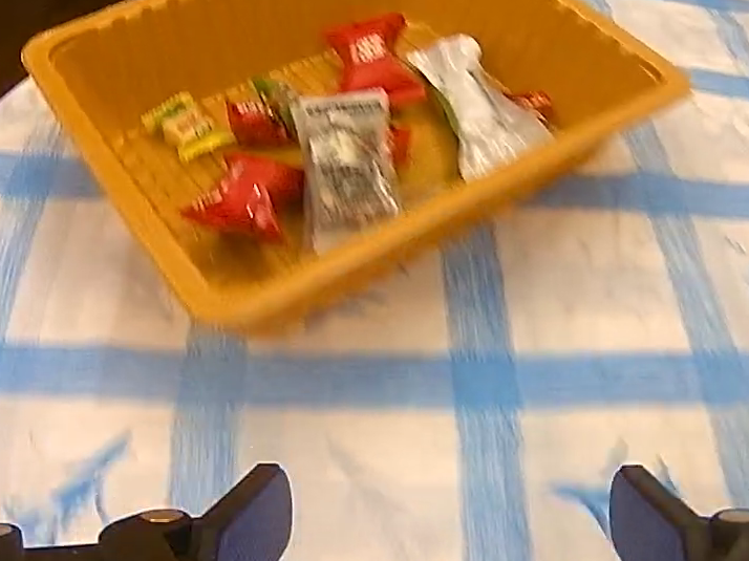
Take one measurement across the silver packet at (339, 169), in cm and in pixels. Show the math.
True span ≈ 4.1 cm
Endpoints: (306, 175), (393, 160)
Apparent span = √((393 − 306)² + (175 − 160)²) = 88 px
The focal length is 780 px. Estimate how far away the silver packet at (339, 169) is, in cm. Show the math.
Depth = focal length × true span / apparent span = 780 × 4.1 / 88 = 36.3 cm
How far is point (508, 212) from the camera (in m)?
0.393
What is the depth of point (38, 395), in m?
0.295
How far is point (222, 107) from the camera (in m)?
0.414
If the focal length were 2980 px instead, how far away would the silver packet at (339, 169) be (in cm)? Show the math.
Depth = focal length × true span / apparent span = 2980 × 4.1 / 88 = 138.8 cm
